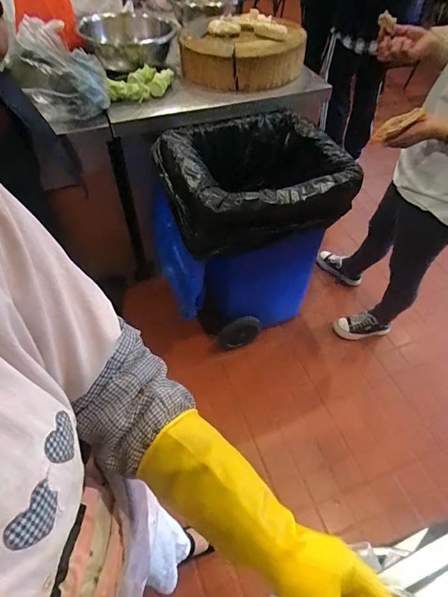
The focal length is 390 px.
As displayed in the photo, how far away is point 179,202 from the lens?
1099 millimetres

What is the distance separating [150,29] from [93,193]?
751mm

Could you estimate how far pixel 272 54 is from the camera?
4.370 feet

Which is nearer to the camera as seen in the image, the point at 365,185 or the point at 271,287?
the point at 271,287

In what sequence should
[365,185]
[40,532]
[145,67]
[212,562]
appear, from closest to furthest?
[40,532] < [212,562] < [145,67] < [365,185]

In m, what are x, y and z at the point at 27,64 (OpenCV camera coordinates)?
(-0.597, -0.714, 1.173)

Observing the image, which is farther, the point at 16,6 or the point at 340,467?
the point at 16,6

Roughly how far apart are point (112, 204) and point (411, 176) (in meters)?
0.938

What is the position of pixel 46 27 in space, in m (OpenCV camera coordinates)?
(-0.543, -0.829, 1.179)

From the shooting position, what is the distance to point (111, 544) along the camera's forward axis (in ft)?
1.190

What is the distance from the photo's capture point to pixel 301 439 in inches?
50.12

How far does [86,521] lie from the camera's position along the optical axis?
0.350m

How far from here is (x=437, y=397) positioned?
144.8 cm

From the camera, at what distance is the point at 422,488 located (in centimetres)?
120.6

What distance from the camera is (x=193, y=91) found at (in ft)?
4.810

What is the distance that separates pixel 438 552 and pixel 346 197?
0.870 meters

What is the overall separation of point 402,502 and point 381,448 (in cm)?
18.7

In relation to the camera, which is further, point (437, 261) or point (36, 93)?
point (437, 261)

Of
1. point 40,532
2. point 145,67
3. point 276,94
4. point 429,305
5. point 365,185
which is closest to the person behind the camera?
point 40,532

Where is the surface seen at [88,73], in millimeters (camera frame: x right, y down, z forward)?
(-403, -666, 1141)

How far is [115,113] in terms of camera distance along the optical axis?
4.063 feet

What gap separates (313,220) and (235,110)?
1.560 feet

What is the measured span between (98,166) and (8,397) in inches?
46.50
